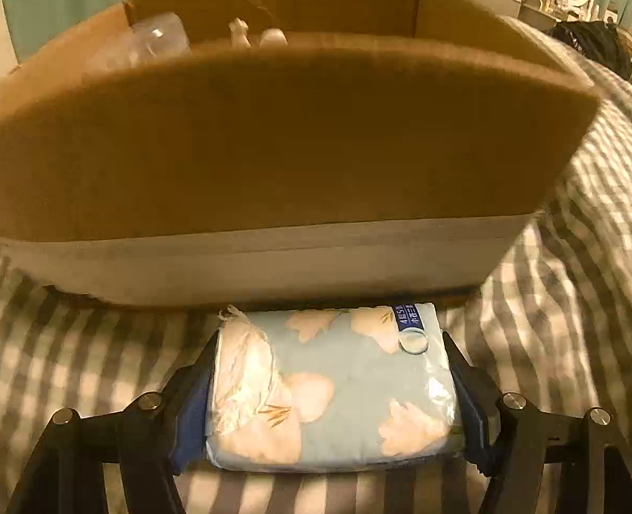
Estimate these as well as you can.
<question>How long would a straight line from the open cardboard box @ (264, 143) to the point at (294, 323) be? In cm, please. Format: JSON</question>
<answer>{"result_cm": 5.8}</answer>
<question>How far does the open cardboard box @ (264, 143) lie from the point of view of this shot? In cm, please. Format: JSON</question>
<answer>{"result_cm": 6.0}</answer>
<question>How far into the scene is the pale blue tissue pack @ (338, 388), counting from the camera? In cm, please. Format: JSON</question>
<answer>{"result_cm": 8.3}</answer>
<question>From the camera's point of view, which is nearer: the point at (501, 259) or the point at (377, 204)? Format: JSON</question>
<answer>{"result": "point at (377, 204)"}</answer>
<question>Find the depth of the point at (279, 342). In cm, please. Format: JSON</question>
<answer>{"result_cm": 9.4}</answer>
